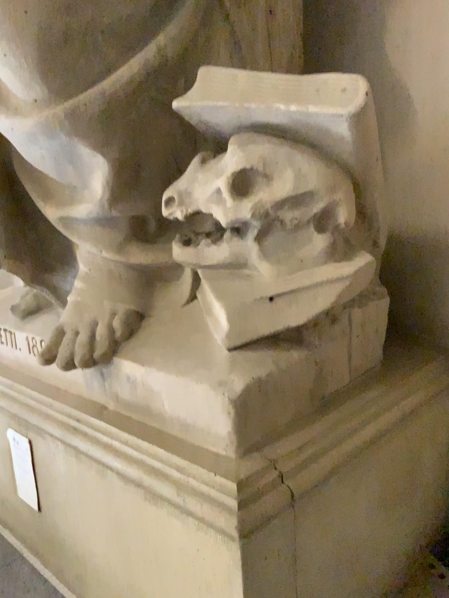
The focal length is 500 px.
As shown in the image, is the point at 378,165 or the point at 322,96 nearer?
the point at 322,96

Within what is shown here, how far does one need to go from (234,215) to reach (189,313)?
0.93 feet

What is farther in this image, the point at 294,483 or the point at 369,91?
the point at 369,91

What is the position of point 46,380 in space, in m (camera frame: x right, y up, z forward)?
(-0.48, -0.23, 1.35)

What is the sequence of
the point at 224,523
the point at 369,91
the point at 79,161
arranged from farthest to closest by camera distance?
1. the point at 369,91
2. the point at 79,161
3. the point at 224,523

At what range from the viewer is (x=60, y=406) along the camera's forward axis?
1215 millimetres

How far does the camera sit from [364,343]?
123cm

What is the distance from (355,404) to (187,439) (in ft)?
1.25

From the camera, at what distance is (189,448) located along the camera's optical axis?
0.94 meters

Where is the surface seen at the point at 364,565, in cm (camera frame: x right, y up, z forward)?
(31, -60, 111)

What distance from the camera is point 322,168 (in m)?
0.97

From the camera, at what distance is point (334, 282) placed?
99cm

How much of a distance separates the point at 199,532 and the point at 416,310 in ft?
3.29

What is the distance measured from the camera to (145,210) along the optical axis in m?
1.22

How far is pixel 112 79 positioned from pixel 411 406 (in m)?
1.01

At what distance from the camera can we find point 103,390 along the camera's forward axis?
46.7 inches

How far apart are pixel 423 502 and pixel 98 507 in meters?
0.85

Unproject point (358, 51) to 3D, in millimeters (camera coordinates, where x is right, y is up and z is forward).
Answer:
(421, 782, 1591)

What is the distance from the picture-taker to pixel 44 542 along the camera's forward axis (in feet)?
4.47

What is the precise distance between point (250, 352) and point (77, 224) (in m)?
0.56

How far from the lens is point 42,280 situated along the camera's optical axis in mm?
1395

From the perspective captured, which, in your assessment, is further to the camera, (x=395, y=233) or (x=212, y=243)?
(x=395, y=233)

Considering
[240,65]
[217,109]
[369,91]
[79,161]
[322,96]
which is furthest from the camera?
[369,91]
